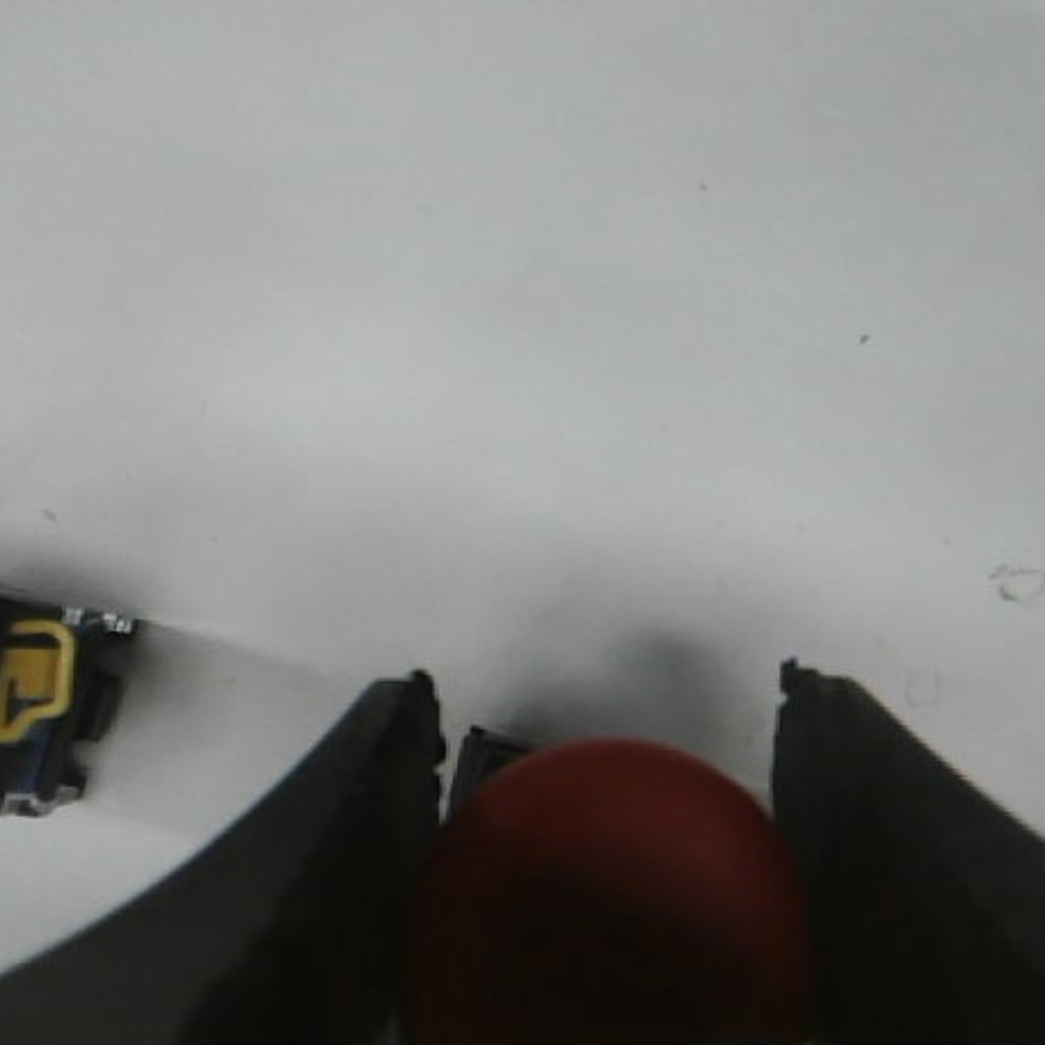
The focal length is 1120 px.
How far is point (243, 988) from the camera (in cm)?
6.0
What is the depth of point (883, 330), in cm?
19.3
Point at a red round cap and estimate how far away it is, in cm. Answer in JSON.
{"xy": [609, 924], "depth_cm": 9.8}
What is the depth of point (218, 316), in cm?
19.4
